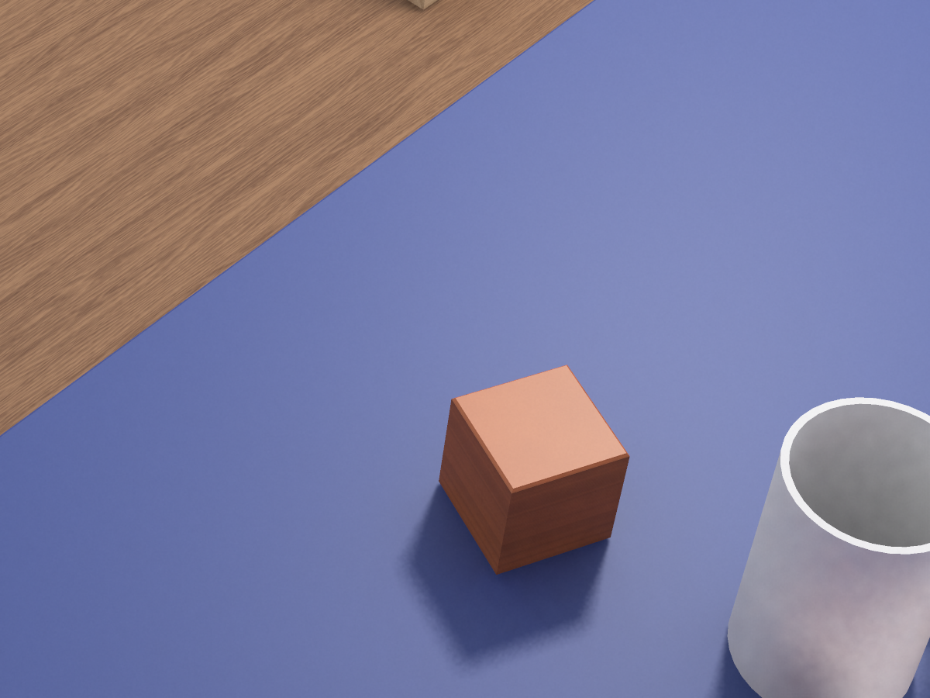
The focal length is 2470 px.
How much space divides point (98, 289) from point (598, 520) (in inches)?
53.71

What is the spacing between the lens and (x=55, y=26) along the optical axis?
8.102 feet

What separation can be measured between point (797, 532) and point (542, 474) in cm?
10.2

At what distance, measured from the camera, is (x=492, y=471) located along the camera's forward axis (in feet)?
2.922

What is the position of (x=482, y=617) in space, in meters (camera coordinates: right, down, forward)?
(0.006, 0.098, 0.900)

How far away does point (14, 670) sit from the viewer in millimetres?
862

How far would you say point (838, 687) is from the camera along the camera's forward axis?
2.849 ft

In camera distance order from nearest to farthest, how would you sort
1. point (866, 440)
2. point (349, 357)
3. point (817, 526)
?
point (817, 526), point (866, 440), point (349, 357)

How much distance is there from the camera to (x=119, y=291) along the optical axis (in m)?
2.226

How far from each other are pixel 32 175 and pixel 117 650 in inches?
58.92

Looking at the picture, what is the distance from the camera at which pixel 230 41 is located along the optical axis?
248.3 centimetres

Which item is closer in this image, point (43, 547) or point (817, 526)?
point (817, 526)

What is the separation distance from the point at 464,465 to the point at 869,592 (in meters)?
0.164

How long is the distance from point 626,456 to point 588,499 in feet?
0.073

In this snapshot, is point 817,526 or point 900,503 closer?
point 817,526

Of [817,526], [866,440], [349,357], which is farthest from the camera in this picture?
[349,357]

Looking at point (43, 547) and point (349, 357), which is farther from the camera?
point (349, 357)

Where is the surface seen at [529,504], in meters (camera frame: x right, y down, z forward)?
(0.023, 0.056, 0.890)

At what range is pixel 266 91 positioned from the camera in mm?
2436

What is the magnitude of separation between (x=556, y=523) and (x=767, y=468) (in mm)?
105

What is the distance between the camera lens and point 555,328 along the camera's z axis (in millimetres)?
1007

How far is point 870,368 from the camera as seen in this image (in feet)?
3.316

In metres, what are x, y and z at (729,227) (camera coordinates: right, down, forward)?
(0.113, -0.052, 1.060)
